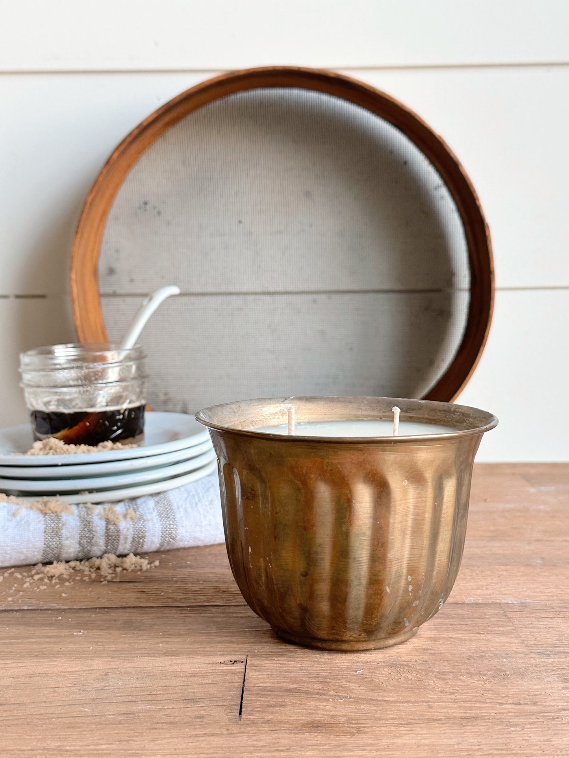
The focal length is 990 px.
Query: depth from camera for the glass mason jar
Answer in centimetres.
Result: 58.9
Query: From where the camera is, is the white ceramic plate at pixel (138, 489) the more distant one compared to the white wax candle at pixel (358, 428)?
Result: Yes.
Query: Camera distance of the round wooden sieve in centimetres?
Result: 70.4
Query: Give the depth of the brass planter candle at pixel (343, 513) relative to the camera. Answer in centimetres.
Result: 40.1
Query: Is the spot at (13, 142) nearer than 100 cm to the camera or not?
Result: Yes.
